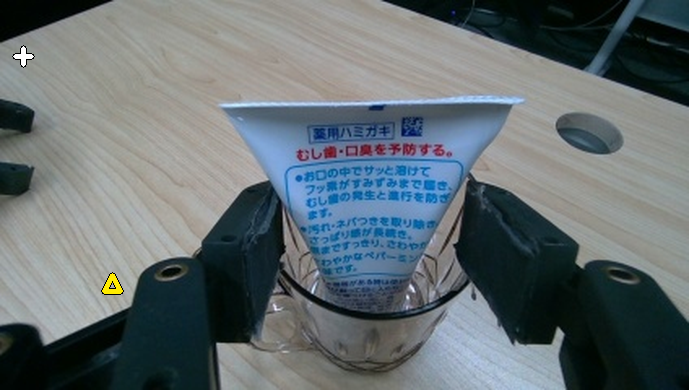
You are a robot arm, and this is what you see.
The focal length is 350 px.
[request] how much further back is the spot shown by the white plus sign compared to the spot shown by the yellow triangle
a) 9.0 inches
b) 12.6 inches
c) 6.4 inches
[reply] c
